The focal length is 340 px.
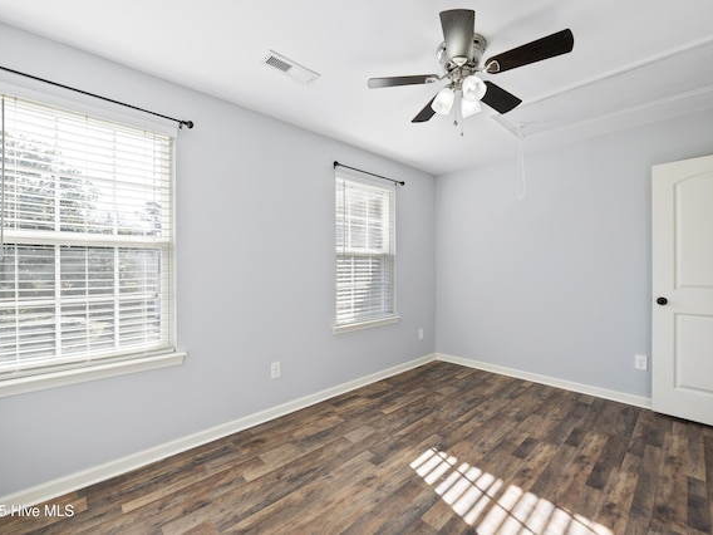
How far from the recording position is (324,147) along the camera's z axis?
3238mm

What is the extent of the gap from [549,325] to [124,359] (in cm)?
374

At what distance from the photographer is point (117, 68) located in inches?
83.8

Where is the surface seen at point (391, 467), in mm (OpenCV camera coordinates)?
(217, 1249, 2149)

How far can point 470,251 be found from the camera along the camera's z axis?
422cm

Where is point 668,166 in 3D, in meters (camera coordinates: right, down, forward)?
(2.55, -0.83, 2.77)

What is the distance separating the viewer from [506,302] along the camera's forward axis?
12.8 feet

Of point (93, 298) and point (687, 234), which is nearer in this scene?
point (93, 298)

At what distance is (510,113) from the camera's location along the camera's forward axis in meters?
2.76

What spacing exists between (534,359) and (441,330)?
1171 mm

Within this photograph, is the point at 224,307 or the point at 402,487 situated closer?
the point at 402,487

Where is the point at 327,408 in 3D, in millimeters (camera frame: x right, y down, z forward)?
(-256, 1235, 3023)

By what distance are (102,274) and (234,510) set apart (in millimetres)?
1530

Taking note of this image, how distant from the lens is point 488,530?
1644mm

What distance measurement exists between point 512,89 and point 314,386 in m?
2.86

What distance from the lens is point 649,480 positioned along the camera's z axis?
196 centimetres

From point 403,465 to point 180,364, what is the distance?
1611mm

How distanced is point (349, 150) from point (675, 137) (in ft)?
9.28

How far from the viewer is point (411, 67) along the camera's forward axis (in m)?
2.16

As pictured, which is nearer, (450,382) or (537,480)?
(537,480)

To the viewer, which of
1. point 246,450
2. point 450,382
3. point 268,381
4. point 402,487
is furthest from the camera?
point 450,382

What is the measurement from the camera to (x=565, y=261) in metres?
3.47

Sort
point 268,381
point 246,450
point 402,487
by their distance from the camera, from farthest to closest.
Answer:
point 268,381 > point 246,450 > point 402,487
